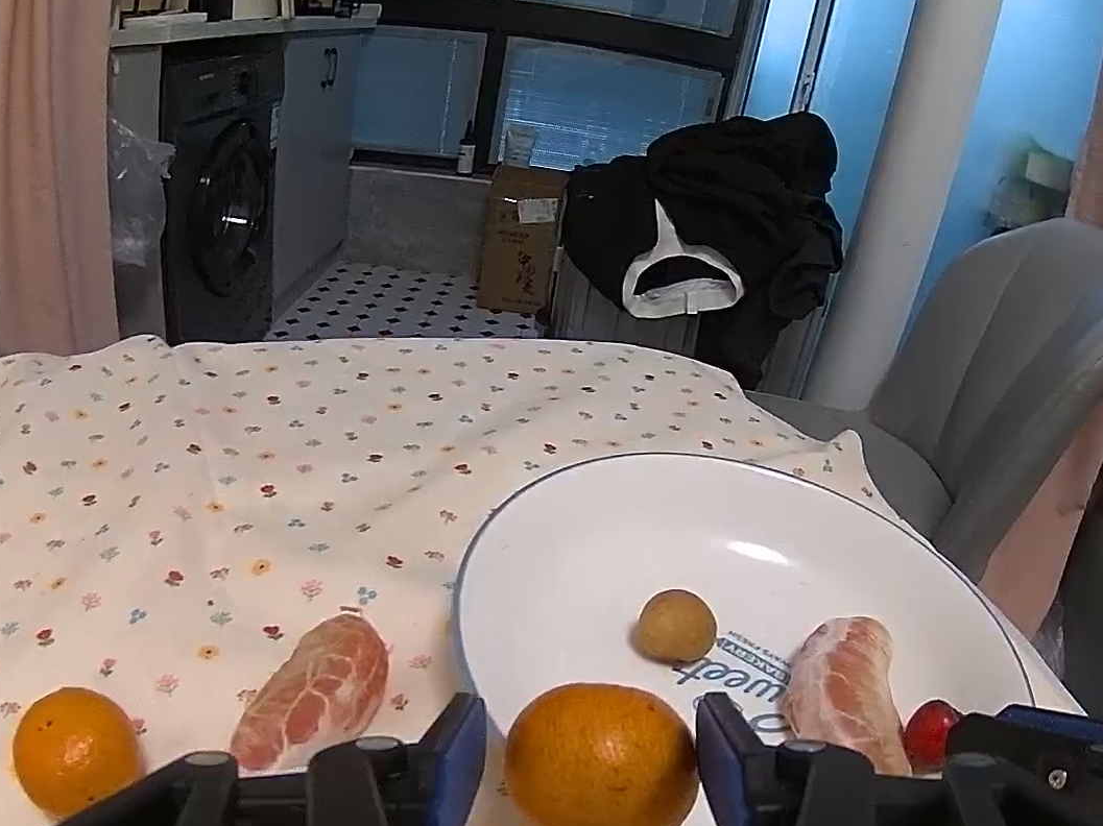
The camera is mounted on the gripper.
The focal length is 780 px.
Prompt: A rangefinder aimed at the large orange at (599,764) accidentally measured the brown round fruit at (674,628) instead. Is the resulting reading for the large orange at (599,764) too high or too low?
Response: Too high

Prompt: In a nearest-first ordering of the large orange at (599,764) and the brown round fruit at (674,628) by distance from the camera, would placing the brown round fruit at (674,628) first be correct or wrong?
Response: Wrong

